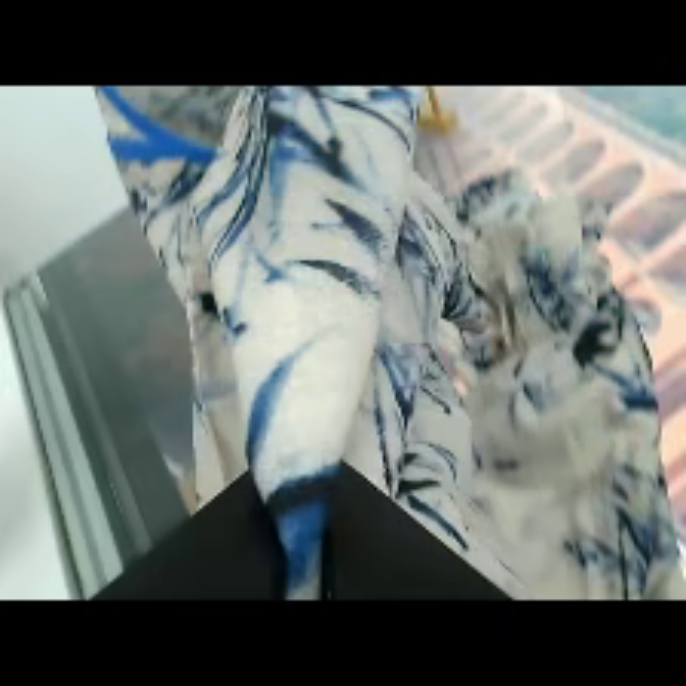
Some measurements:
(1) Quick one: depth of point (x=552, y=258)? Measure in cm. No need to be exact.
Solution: 47
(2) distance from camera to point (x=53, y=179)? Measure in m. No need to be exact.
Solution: 0.99
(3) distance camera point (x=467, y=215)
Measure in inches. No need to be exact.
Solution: 24
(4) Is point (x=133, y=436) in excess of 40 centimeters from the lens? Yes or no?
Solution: Yes.
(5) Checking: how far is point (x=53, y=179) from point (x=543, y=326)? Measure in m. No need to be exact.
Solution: 0.78
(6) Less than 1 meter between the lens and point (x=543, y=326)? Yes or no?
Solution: Yes.
